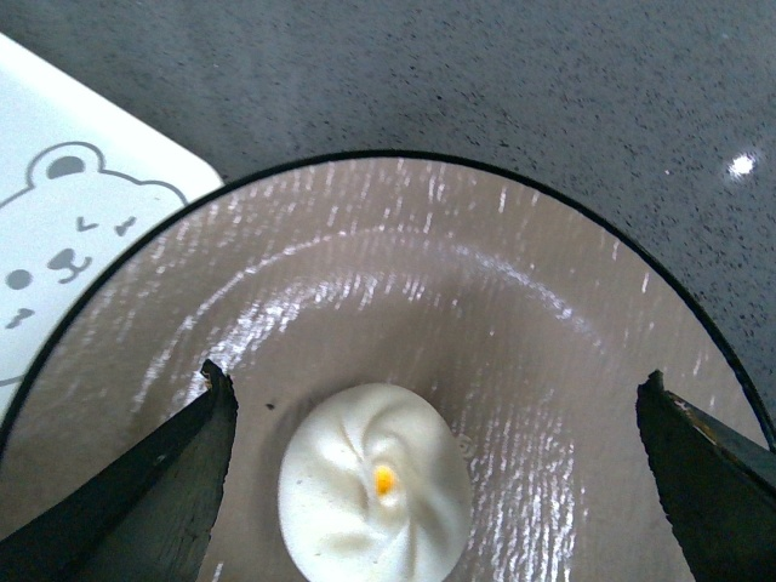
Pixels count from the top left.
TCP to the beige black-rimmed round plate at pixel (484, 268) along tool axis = 8.2 cm
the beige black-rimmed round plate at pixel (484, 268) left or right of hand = right
